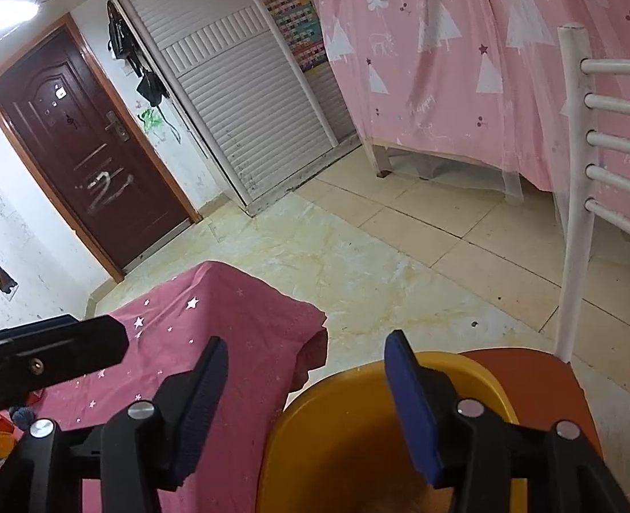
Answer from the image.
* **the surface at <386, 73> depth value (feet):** 5
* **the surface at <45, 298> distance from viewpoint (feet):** 6
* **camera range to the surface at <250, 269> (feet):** 6
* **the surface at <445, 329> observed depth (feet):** 3
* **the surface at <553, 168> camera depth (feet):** 3
